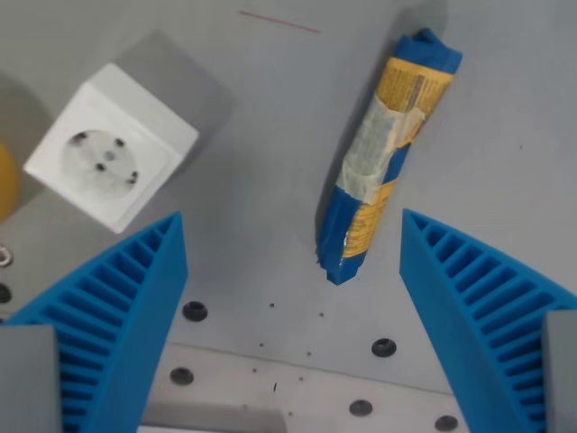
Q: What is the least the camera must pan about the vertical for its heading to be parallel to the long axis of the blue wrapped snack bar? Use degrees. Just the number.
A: 17
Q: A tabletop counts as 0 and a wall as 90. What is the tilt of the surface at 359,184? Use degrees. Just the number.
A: 53
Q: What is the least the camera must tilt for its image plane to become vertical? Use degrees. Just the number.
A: 64
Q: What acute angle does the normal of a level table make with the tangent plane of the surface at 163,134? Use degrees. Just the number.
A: 1
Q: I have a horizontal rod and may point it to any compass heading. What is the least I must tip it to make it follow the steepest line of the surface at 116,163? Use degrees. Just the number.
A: 16
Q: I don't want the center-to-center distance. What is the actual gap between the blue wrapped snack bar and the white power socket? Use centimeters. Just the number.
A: 8
